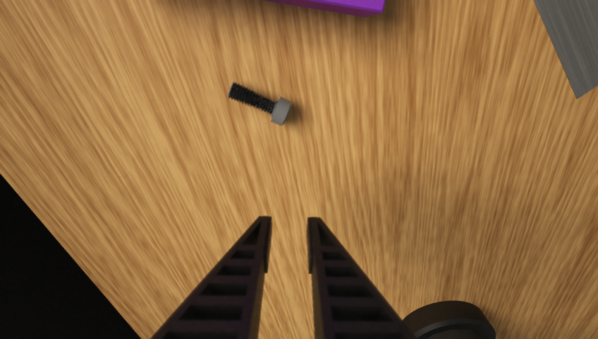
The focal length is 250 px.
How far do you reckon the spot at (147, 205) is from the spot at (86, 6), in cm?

roughly 12.3 cm

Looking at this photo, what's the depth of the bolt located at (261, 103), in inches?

roughly 5.5 in

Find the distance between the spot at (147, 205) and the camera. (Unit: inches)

roughly 7.2 in

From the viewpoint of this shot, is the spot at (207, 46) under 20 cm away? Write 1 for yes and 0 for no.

1

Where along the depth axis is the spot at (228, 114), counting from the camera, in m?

roughly 0.153 m

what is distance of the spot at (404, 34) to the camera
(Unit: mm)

roughly 134 mm

